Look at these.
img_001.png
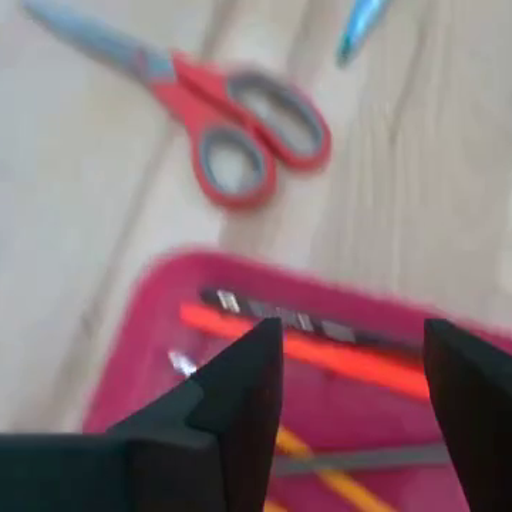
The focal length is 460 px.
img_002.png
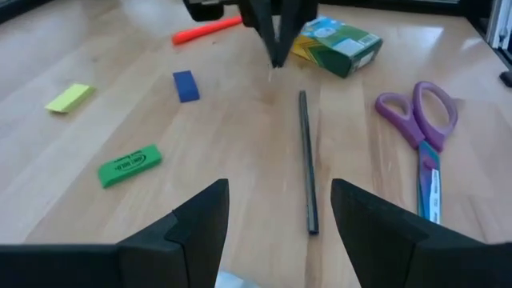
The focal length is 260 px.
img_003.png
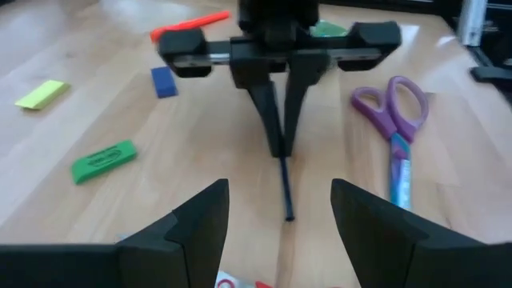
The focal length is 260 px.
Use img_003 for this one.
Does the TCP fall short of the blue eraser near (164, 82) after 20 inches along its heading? No
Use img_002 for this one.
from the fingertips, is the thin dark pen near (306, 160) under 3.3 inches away No
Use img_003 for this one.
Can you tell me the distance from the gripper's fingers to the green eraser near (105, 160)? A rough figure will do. 6 inches
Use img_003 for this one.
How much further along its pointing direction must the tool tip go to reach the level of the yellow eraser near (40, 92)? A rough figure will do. 7 inches
